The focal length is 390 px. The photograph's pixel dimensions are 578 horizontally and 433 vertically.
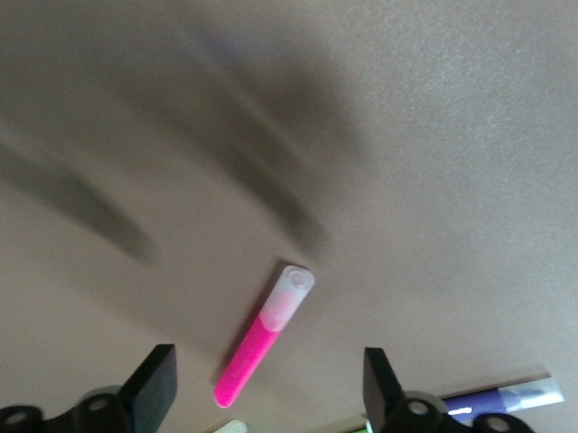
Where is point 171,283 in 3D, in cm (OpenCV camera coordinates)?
(-5.8, 3.3, 19.2)

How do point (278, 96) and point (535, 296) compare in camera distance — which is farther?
point (535, 296)

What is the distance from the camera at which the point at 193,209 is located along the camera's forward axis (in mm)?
163

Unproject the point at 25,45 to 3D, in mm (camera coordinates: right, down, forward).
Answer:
(-81, -52, 122)

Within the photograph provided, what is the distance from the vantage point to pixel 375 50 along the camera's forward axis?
122 mm

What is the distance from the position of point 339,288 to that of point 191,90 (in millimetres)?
116

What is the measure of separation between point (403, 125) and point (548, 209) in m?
0.08

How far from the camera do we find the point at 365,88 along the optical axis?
12.9 cm

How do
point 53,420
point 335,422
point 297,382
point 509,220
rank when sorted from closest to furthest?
point 53,420 → point 509,220 → point 297,382 → point 335,422

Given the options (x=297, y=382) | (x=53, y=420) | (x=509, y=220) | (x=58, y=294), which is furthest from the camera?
(x=297, y=382)

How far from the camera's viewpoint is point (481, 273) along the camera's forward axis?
0.19 m

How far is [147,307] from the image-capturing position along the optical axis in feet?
0.67

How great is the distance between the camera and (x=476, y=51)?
12.1cm

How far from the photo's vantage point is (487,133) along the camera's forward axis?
13.9 cm

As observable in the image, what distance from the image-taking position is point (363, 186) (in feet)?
0.51

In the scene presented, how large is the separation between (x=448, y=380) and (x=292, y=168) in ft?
0.64

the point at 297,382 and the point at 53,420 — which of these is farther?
the point at 297,382

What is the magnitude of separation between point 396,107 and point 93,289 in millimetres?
166

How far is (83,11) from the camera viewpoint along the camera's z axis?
11.5 cm

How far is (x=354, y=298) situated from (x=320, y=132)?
9.6 cm

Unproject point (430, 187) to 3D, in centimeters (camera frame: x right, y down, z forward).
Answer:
(5.6, -1.2, 15.5)

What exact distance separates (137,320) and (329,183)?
0.13 m

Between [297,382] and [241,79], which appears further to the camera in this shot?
[297,382]
